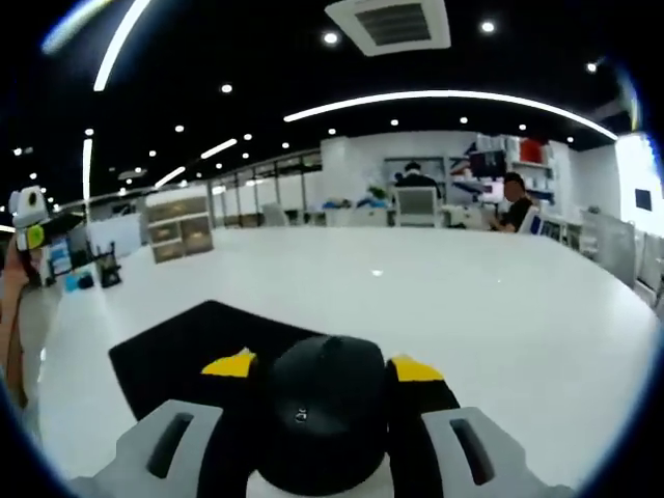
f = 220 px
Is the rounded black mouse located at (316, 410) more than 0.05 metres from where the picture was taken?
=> Yes
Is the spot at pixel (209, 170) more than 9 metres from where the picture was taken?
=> No
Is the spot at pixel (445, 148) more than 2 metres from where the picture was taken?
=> Yes
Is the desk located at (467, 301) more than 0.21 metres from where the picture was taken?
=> Yes
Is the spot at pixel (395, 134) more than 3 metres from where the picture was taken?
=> Yes
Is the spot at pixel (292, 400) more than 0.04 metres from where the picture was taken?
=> Yes
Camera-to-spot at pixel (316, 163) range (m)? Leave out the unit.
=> 5.45
